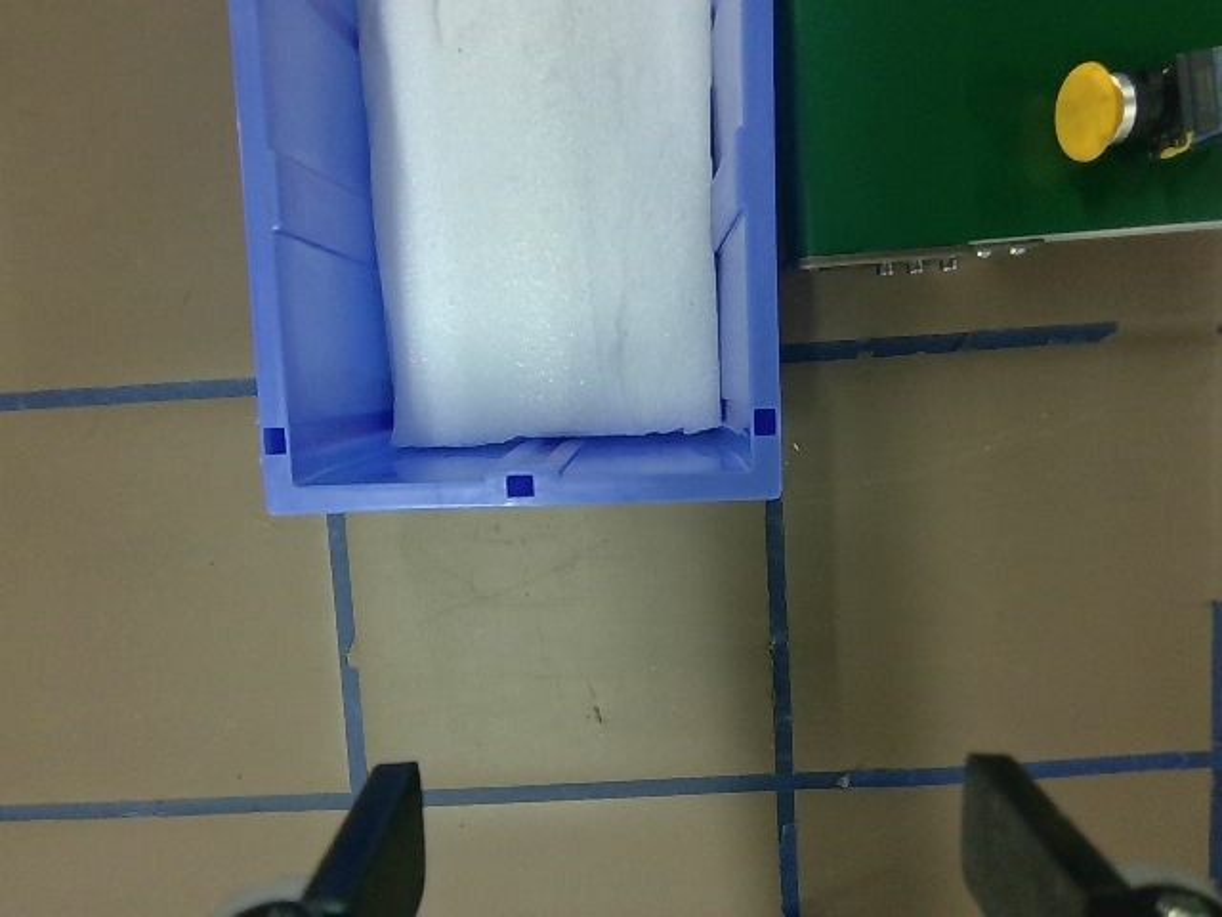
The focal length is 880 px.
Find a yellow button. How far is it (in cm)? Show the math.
Location: (1089, 100)
Edges: (1090, 62), (1090, 161)
Size in the image = 161 - 62 = 99 px
Real size: about 4.0 cm
Distance from the camera = focal length * real size / size in the image = 880 * 4.0 / 99 = 35.6 cm
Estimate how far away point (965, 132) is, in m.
0.389
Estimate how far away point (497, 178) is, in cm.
43.4
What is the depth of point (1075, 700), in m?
0.486
